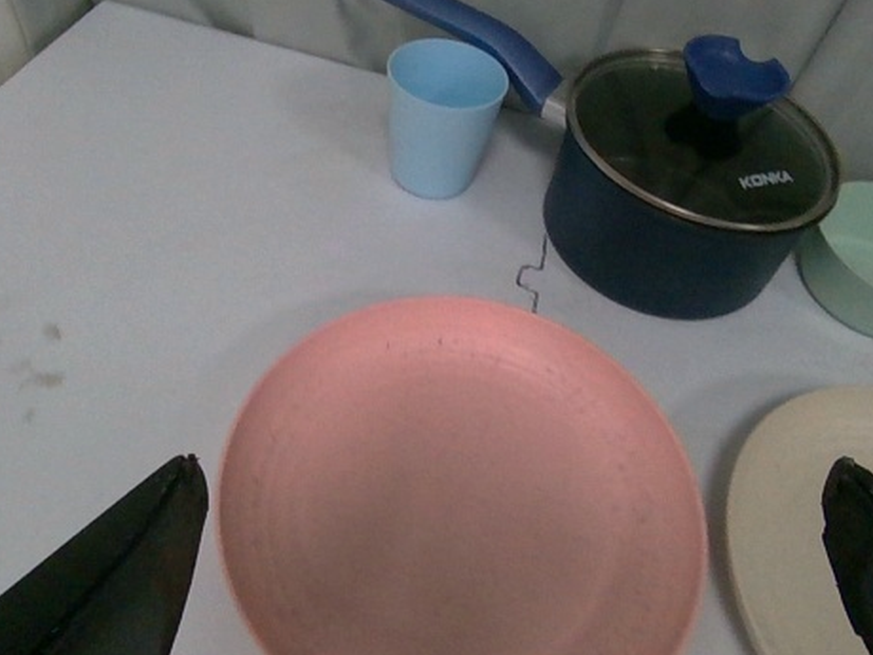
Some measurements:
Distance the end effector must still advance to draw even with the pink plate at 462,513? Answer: About 19.0 centimetres
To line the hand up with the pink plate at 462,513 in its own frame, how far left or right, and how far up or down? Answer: Right 0.7 centimetres, down 20.3 centimetres
